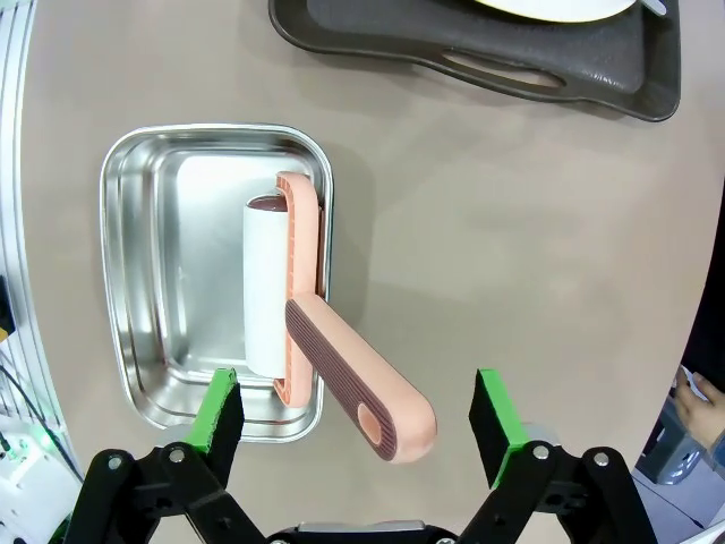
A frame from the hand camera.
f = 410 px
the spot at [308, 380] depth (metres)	0.227
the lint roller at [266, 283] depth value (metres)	0.215
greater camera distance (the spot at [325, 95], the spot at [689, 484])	spot at [689, 484]
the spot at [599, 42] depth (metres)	0.227
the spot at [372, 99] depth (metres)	0.236
